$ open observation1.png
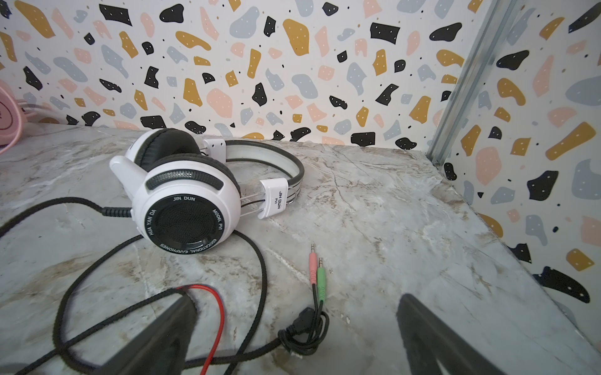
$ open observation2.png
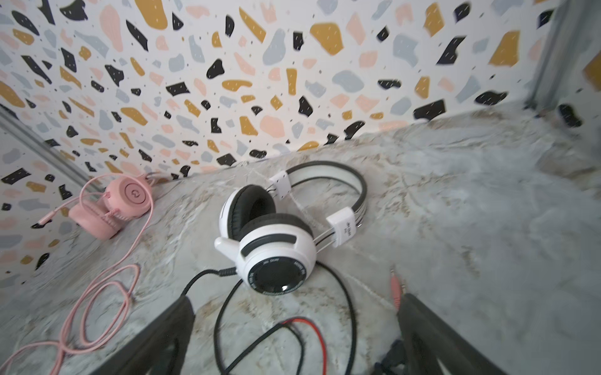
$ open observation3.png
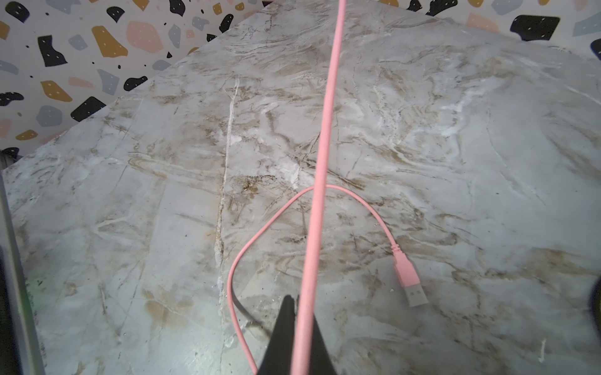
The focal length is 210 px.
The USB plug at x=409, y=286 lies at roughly 0.192 m from the camera.
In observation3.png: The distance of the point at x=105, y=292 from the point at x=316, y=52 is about 0.437 m.
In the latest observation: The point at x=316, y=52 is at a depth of 0.383 m.
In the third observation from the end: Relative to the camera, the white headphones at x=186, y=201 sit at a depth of 0.183 m.
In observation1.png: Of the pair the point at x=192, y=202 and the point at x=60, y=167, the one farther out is the point at x=60, y=167.
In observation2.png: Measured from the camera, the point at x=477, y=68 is 0.368 m away.
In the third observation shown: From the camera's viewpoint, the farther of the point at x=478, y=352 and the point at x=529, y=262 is the point at x=529, y=262.
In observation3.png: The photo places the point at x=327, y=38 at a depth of 0.401 m.
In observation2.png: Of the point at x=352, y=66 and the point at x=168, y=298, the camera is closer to the point at x=168, y=298.
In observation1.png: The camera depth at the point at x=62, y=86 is 0.468 m.
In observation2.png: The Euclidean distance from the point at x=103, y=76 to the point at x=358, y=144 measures 0.585 m.
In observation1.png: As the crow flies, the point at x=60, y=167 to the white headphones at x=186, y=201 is 0.338 m.
